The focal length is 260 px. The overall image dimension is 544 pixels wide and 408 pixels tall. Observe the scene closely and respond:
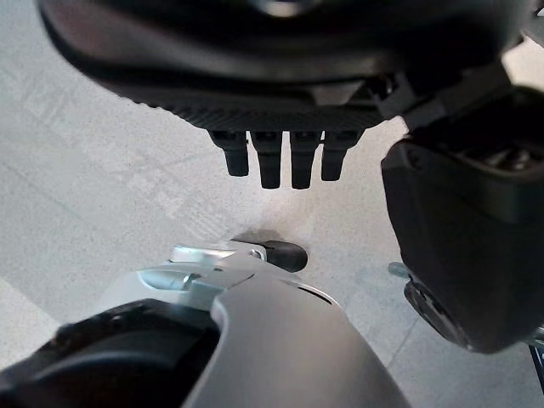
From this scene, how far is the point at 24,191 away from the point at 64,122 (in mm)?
176

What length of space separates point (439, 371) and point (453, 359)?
0.042 m

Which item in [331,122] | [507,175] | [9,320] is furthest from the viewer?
[9,320]

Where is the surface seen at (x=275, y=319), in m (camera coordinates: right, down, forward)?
(-0.003, 0.033, 0.080)

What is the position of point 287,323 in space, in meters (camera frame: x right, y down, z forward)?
(0.001, 0.035, 0.080)

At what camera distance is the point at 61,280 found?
56.3 centimetres

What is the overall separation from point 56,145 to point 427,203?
2.451 feet

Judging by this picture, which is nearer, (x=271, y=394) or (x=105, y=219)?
(x=271, y=394)

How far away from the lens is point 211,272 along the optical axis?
0.510 feet

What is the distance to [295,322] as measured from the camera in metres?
0.081

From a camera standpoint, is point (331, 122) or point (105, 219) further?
point (105, 219)

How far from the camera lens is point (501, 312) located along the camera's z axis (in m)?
0.060

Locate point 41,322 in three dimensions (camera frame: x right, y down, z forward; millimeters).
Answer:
(-535, 242, 559)

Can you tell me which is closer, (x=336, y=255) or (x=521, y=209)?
(x=521, y=209)

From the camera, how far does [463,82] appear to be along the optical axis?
5.2 centimetres

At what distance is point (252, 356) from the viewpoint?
0.211ft

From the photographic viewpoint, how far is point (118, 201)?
56.5cm

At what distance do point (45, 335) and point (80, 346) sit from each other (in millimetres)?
715

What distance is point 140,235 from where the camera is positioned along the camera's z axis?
0.564 m

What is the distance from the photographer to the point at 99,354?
0.215ft

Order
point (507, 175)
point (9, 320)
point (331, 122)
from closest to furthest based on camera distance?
point (507, 175), point (331, 122), point (9, 320)

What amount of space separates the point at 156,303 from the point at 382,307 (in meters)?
0.574

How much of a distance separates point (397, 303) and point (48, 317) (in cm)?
77.3
